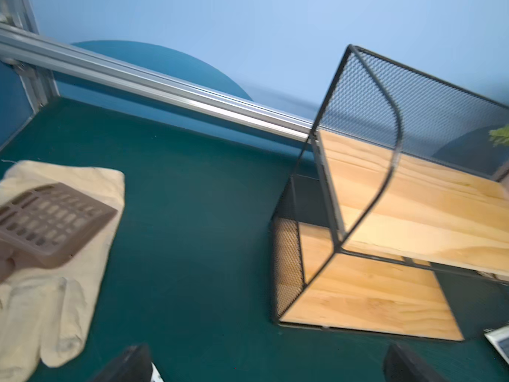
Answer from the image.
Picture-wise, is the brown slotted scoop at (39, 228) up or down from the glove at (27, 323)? up
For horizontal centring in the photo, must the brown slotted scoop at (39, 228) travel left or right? right
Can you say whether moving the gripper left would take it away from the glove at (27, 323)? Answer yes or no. no
